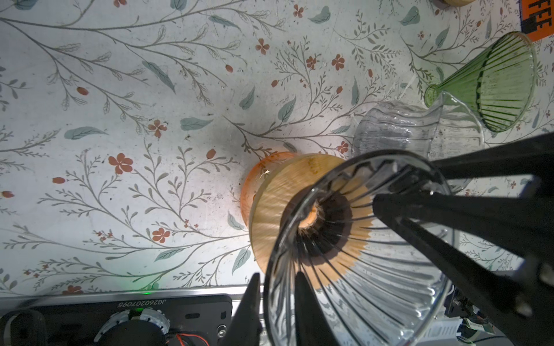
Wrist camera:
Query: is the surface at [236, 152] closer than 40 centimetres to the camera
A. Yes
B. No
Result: A. Yes
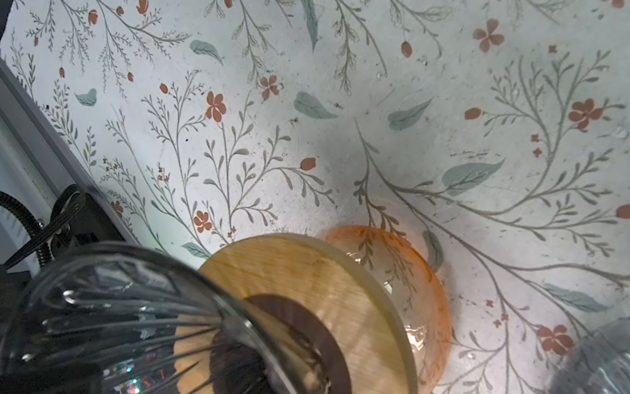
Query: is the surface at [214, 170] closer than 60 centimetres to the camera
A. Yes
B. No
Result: A. Yes
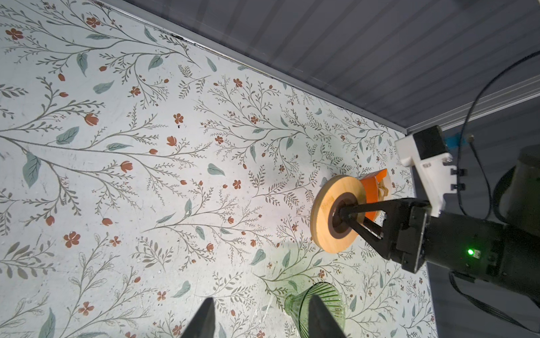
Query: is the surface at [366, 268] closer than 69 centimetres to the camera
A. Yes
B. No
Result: A. Yes
